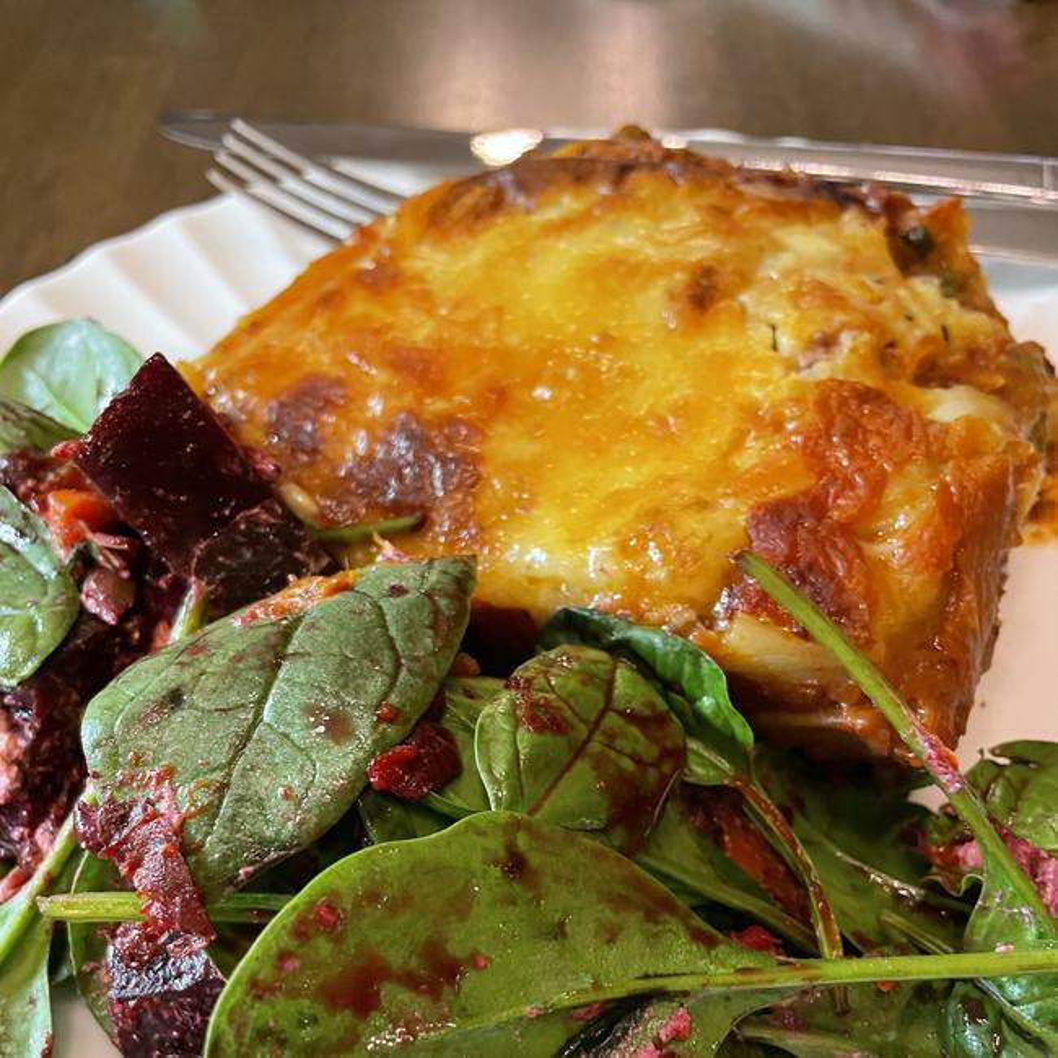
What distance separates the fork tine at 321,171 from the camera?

315 millimetres

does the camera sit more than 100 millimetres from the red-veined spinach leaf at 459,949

yep

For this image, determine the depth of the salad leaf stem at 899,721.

192 millimetres

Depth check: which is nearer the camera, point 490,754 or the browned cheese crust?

point 490,754

